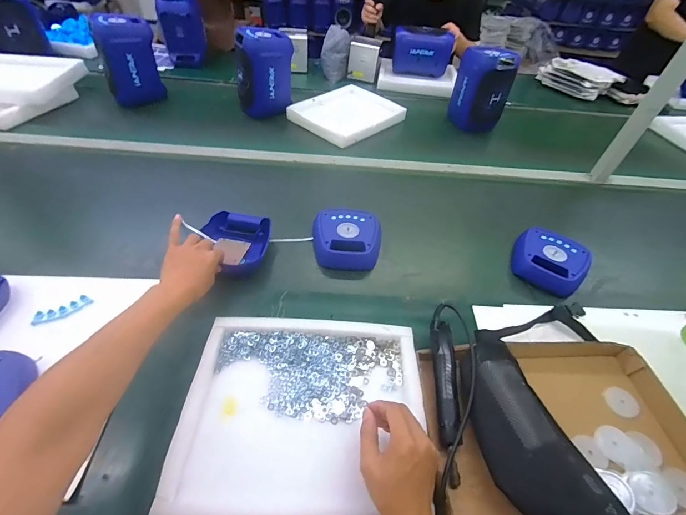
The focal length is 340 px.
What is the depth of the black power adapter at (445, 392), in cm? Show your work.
Edge pixels: (440, 321), (451, 445)
Actual size ≈ 20.6 cm
Size in pixels = √((451 - 440)² + (445 - 321)²) = 124 px
Depth = focal length × actual size / size in pixels = 340 × 20.6 / 124 = 56.5 cm
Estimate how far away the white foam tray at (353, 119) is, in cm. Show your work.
Edge pixels: (286, 114), (406, 109)
Actual size ≈ 43.7 cm
Size in pixels = √((406 - 286)² + (114 - 109)²) = 120 px
Depth = focal length × actual size / size in pixels = 340 × 43.7 / 120 = 123.8 cm
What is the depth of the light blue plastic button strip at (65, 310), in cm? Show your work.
Edge pixels: (30, 322), (92, 299)
Actual size ≈ 12.3 cm
Size in pixels = √((92 - 30)² + (322 - 299)²) = 66 px
Depth = focal length × actual size / size in pixels = 340 × 12.3 / 66 = 63.4 cm
